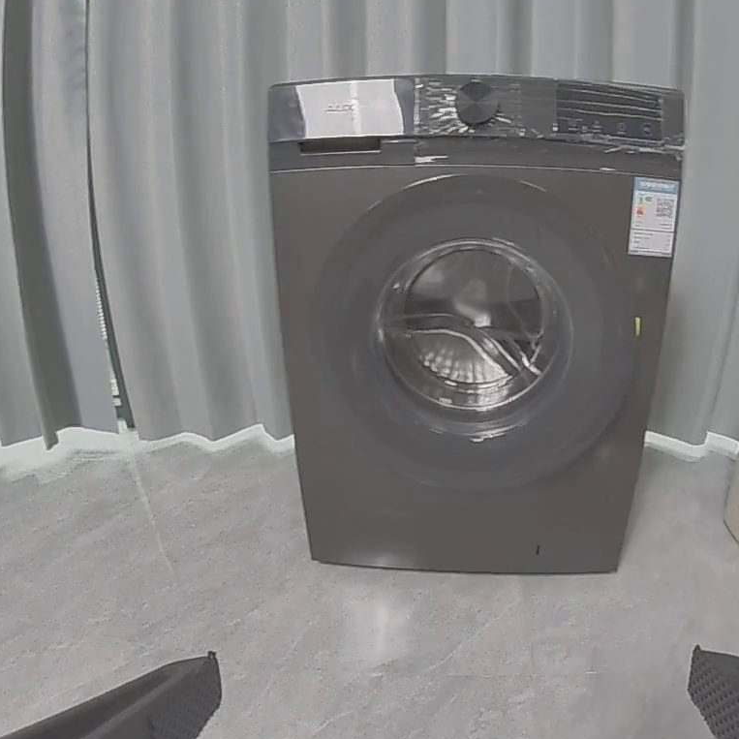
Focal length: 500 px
Question: camera frame is x right, y up, z backward. where is the washer, in centimeters?
Answer: 4.4, 24.2, -69.0

